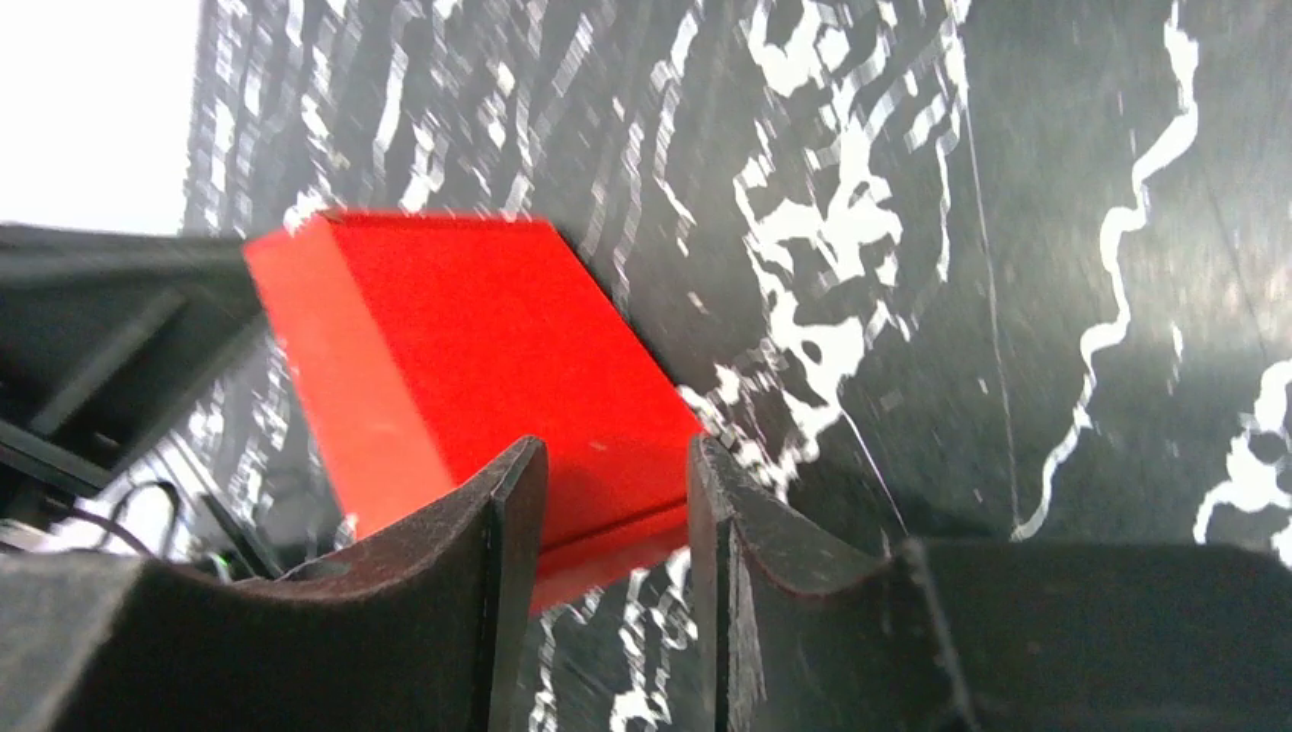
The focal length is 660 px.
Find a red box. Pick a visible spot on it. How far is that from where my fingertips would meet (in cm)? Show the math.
Where the fingertips would meet: pixel (612, 451), depth ~ 14.9 cm
Red box: pixel (454, 336), depth ~ 18.1 cm
Forward = object depth - fingertip depth = 18.1 - 14.9 = 3.2 cm
Right of the fingertips ~ -4.5 cm
Down from the fingertips ~ -2.8 cm
Straight-line distance = sqrt(forward**2 + right**2 + down**2) = sqrt(3.2**2 + (-4.5)**2 + (-2.8)**2) = 6.2 cm
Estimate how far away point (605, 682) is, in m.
0.229
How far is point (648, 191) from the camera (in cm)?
22.0
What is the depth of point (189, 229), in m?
0.542
